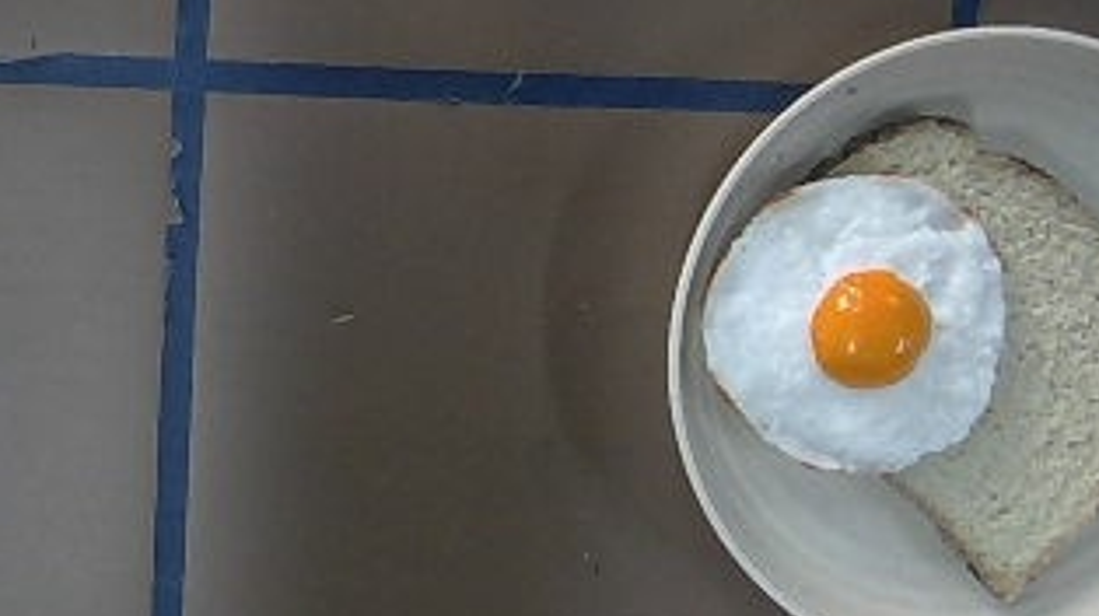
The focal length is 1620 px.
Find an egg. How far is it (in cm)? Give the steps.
Location: (852, 313)
Opposite edges: (705, 323), (1002, 323)
Apparent span = 1002 - 705 = 297 px
True span ≈ 9.0 cm
Depth = focal length · true span / apparent span = 1620 · 9.0 / 297 = 49.1 cm
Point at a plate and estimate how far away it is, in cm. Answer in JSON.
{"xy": [1086, 110], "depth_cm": 49.7}
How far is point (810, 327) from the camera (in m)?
0.483
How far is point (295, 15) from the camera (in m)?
0.499
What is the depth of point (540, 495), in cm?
51.6
